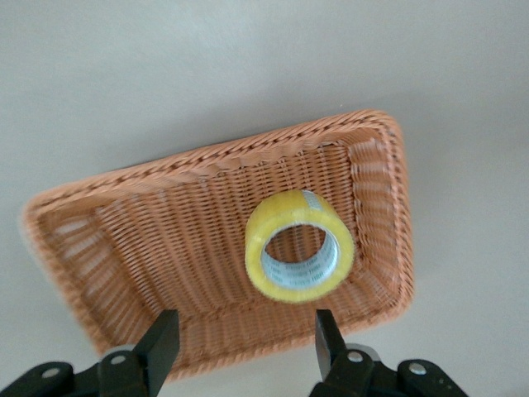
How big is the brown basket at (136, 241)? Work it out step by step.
Physical span ≈ 34.4 cm
Edge pixels: (64, 296), (408, 204)
Apparent span = √((408 - 64)² + (296 - 204)²) = 356 px
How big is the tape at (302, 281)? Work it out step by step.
Physical span ≈ 11.9 cm
Edge pixels: (300, 190), (300, 302)
Apparent span = 302 - 190 = 112 px
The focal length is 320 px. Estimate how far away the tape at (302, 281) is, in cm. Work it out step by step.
Distance = focal length × physical span / apparent span = 320 × 11.9 / 112 = 34.0 cm
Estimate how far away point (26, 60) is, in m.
0.28
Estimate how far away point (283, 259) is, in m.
0.39
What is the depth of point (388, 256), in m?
0.36
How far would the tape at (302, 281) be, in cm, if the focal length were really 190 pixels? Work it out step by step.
Distance = focal length × physical span / apparent span = 190 × 11.9 / 112 = 20.2 cm
